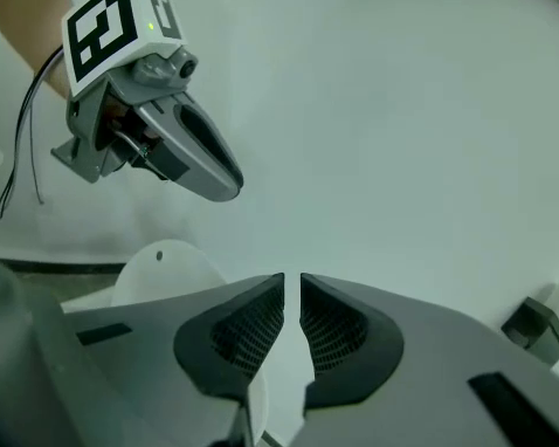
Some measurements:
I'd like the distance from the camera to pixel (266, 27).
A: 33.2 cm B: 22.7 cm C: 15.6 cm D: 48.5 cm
A
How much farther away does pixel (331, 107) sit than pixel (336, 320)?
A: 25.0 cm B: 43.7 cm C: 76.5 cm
A
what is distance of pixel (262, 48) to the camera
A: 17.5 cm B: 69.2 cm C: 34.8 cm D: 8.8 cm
C
